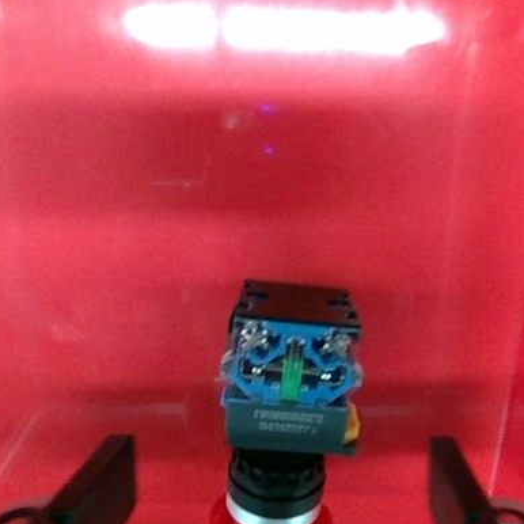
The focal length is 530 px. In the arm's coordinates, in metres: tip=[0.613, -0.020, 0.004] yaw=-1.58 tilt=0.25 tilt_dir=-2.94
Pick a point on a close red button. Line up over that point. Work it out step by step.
Close red button: at (287, 388)
Going straight down, the gripper lands at: (283, 450)
Offset right in the picture ~ 0.003 m
Offset up in the picture ~ 0.036 m
Picture right, in the arm's axes = (cos(yaw), sin(yaw)) = (cos(-1.58), sin(-1.58)) = (-0.009, -1.000)
Picture up, in the arm's axes = (-sin(yaw), cos(yaw)) = (1.000, -0.009)
Move = offset right * picture right + offset up * picture up = 0.003 * (-0.009, -1.000) + 0.036 * (1.000, -0.009) = (0.036, -0.003) m
Target = tip + move = (0.613, -0.020) + (0.036, -0.003) = (0.649, -0.023) m
Length of the move = sqrt(0.036**2 + (-0.003)**2) = 0.036 m
Already lined up (within 0.02 m)? 0.036 >= 0.02, so no
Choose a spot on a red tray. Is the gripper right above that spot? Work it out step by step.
Red tray: at (41, 259)
Going straight down, the gripper lands at: (283, 450)
Offset right in the picture ~ -0.067 m
Offset up in the picture ~ 0.062 m
Picture right, in the arm's axes = (cos(yaw), sin(yaw)) = (cos(-1.58), sin(-1.58)) = (-0.009, -1.000)
Picture up, in the arm's axes = (-sin(yaw), cos(yaw)) = (1.000, -0.009)
Move = offset right * picture right + offset up * picture up = -0.067 * (-0.009, -1.000) + 0.062 * (1.000, -0.009) = (0.063, 0.066) m
Target = tip + move = (0.613, -0.020) + (0.063, 0.066) = (0.676, 0.046) m
Length of the move = sqrt(0.063**2 + 0.066**2) = 0.091 m
Lined up (within 0.02 m)? 0.091 >= 0.02, so no
